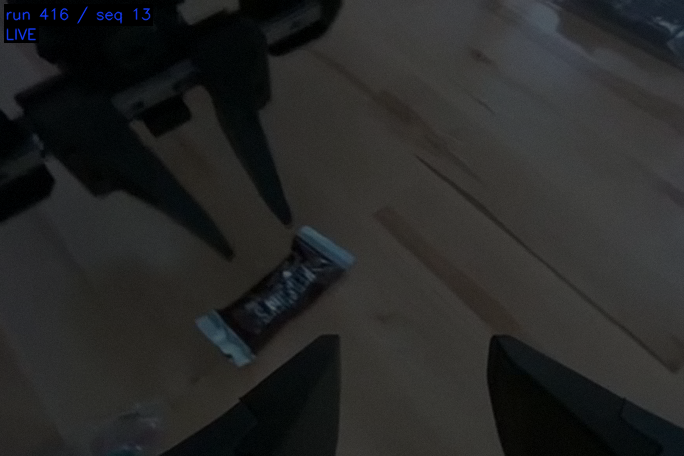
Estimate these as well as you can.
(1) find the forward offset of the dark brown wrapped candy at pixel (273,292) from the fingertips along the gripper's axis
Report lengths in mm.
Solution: 132
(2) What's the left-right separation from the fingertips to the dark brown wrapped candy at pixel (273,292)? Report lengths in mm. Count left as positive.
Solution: 62
